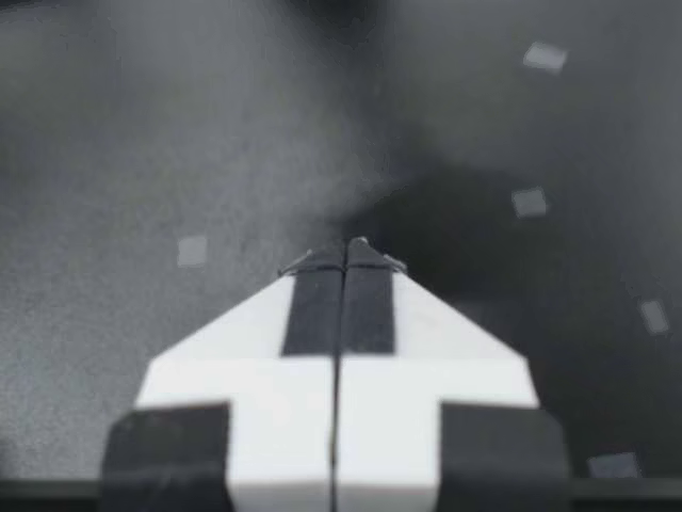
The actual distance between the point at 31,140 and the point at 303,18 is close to 242 mm.
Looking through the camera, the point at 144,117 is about 527 mm away.
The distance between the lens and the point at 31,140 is 529 mm.
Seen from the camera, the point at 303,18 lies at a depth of 576 mm.
